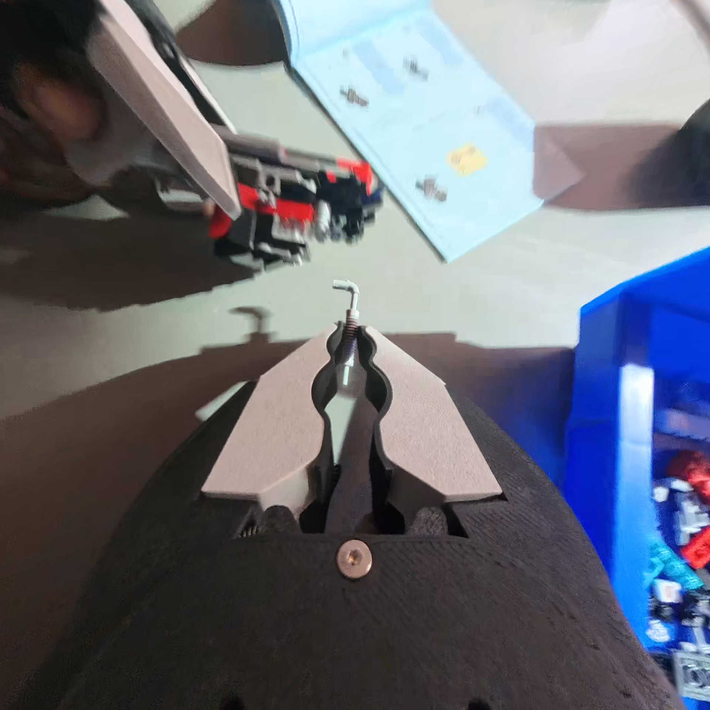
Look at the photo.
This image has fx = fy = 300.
Input: Say whether the surface at (164, 481) is located less than 0.03m from the camera that shot this. Reply YES or NO.
Output: NO
Input: Say whether the surface at (498, 76) is located less than 0.49m from the camera that shot this. Reply YES or NO.
Output: YES
Input: Say whether the surface at (459, 98) is located less than 0.1m from the camera that shot this. Reply YES or NO.
Output: NO
Input: Say whether the surface at (183, 200) is located less than 0.07m from the camera that shot this. Reply YES or NO.
Output: NO
Input: Say whether the surface at (691, 16) is located less than 0.2m from the camera that shot this. Reply YES or NO.
Output: NO
Input: Say whether the surface at (608, 450) is located less than 0.08m from the camera that shot this. Reply YES or NO.
Output: NO
Input: what is distance of the surface at (0, 594) to the camera
Reply in plain English.
Output: Seen from the camera, the surface at (0, 594) lies at a depth of 0.135m.
